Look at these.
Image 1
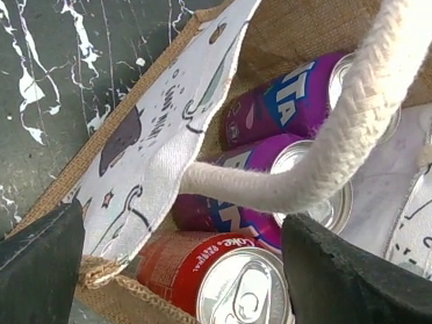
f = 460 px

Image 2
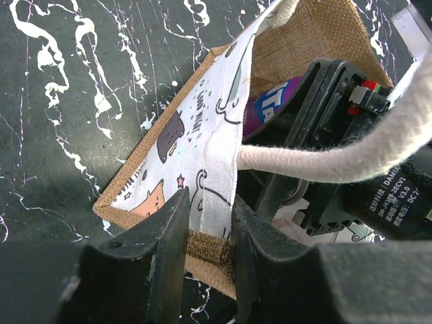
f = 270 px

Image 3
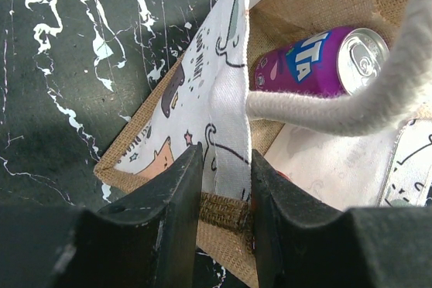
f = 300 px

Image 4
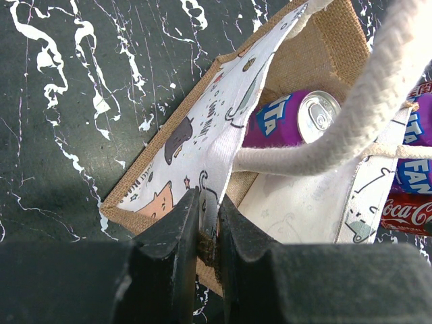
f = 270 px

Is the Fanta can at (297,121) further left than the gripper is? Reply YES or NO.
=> NO
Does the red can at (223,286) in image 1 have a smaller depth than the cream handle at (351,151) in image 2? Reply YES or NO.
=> NO
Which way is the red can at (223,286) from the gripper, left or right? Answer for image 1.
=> right
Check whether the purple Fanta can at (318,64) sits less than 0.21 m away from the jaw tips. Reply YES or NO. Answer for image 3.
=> YES
